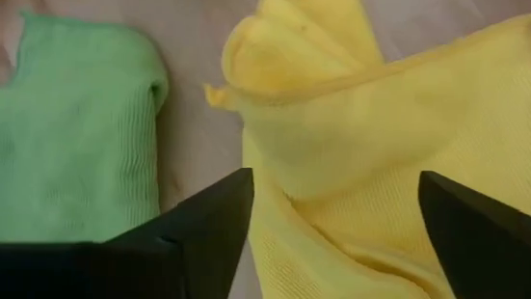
Measured at the fingertips, my distance to the cloth at (x=82, y=96) is 168 mm.
